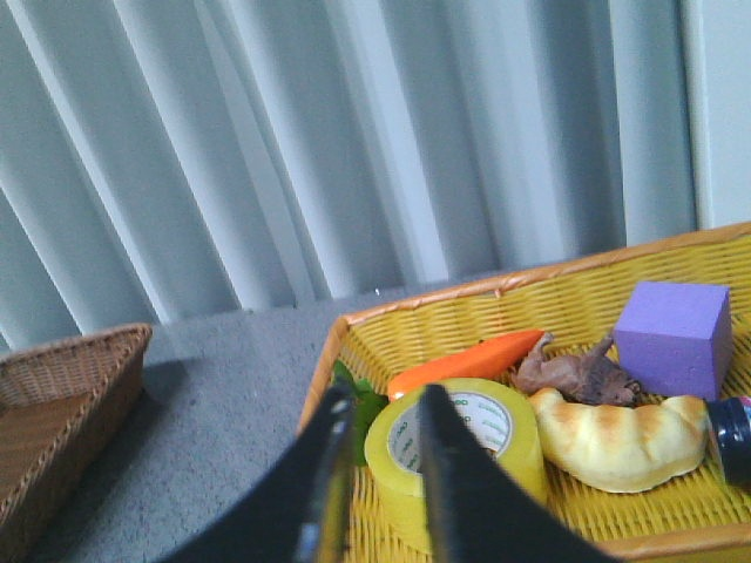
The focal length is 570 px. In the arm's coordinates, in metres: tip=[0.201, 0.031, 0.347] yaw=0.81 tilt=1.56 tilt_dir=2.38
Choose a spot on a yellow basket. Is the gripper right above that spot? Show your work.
Yellow basket: pixel (697, 501)
Where the gripper would land: below the picture
Gap right in the picture ≈ 0.119 m
Gap up in the picture ≈ 0.156 m
Picture right, in the arm's axes = (cos(yaw), sin(yaw)) = (cos(0.81), sin(0.81)) = (0.689, 0.724)
Picture up, in the arm's axes = (-sin(yaw), cos(yaw)) = (-0.724, 0.689)
Move = gap right × picture right + gap up × picture up = 0.119 × (0.689, 0.724) + 0.156 × (-0.724, 0.689) = (-0.031, 0.194) m
Goal = tip + move = (0.201, 0.031) + (-0.031, 0.194) = (0.170, 0.225) m
Distance to move = √((-0.031)² + 0.194²) = 0.196 m
Lined up (within 0.02 m)? 0.196 ≥ 0.02, so no
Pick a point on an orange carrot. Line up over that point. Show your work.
Orange carrot: pixel (488, 358)
Where the gripper would land: below the picture
Gap right in the picture ≈ 0.036 m
Gap up in the picture ≈ 0.302 m
Picture right, in the arm's axes = (cos(yaw), sin(yaw)) = (cos(0.81), sin(0.81)) = (0.689, 0.724)
Picture up, in the arm's axes = (-sin(yaw), cos(yaw)) = (-0.724, 0.689)
Move = gap right × picture right + gap up × picture up = 0.036 × (0.689, 0.724) + 0.302 × (-0.724, 0.689) = (-0.194, 0.234) m
Goal = tip + move = (0.201, 0.031) + (-0.194, 0.234) = (0.007, 0.265) m
Distance to move = √((-0.194)² + 0.234²) = 0.304 m
Lined up before moving (within 0.02 m)? 0.304 ≥ 0.02, so no
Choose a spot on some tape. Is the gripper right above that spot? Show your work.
Tape: pixel (499, 415)
Where the gripper would land: below the picture
Gap right in the picture ≈ 0.029 m
Gap up in the picture ≈ 0.216 m
Picture right, in the arm's axes = (cos(yaw), sin(yaw)) = (cos(0.81), sin(0.81)) = (0.689, 0.724)
Picture up, in the arm's axes = (-sin(yaw), cos(yaw)) = (-0.724, 0.689)
Move = gap right × picture right + gap up × picture up = 0.029 × (0.689, 0.724) + 0.216 × (-0.724, 0.689) = (-0.136, 0.170) m
Goal = tip + move = (0.201, 0.031) + (-0.136, 0.170) = (0.065, 0.201) m
Distance to move = √((-0.136)² + 0.170²) = 0.218 m
Lined up (within 0.02 m)? 0.218 ≥ 0.02, so no
